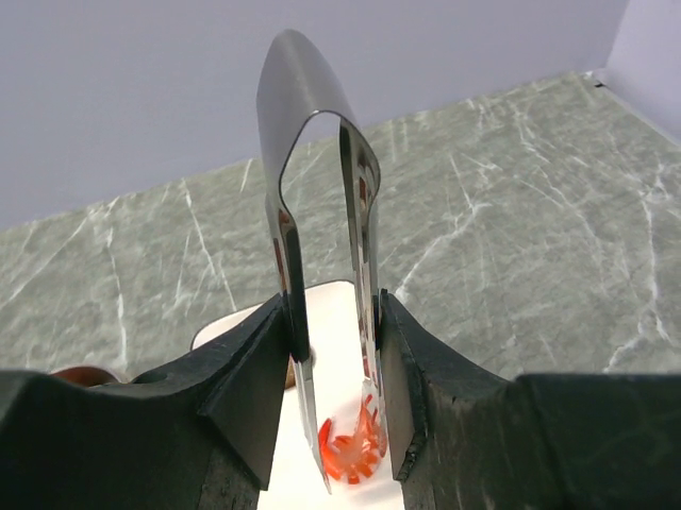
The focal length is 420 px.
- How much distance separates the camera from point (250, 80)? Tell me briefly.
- Point (250, 80) is at a depth of 489 millimetres.
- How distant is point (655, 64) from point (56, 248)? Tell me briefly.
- Point (655, 64) lies at a distance from point (56, 248) of about 777 millimetres.
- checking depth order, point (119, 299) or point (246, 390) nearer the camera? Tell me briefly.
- Between point (246, 390) and point (119, 299), the nearer to the camera turns out to be point (246, 390).
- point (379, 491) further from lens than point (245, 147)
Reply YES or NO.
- NO
